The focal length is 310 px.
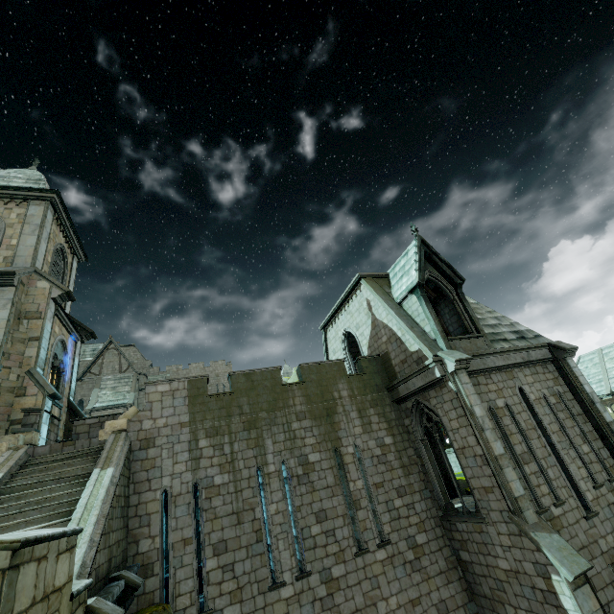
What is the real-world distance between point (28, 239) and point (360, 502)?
63.1ft

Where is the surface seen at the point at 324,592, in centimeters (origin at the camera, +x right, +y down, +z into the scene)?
(59, 948, 1020)

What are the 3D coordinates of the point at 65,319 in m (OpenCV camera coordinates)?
(-11.90, 0.64, 15.14)

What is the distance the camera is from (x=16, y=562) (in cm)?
314

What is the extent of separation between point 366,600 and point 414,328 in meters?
9.95

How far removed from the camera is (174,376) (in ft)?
152

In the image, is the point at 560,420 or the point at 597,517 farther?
the point at 560,420

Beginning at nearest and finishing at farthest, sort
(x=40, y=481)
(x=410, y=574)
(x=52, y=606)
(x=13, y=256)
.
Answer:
(x=52, y=606) → (x=40, y=481) → (x=410, y=574) → (x=13, y=256)

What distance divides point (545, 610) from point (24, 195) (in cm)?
2689

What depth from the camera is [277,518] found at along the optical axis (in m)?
10.9

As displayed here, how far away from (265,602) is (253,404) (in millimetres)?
6168

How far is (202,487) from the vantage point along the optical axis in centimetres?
1073

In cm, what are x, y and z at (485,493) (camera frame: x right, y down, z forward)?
(616, 642, 1056)

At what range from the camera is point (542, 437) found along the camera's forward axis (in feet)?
39.4

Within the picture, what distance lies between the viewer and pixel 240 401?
12.6m

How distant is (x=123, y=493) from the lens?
9.16m

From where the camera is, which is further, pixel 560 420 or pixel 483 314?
pixel 483 314

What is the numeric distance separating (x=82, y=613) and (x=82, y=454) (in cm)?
606

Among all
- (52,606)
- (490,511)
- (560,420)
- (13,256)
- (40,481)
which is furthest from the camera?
(13,256)

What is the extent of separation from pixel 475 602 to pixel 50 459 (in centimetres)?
1549

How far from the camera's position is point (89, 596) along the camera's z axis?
19.2ft

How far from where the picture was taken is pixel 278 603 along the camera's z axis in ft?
31.9
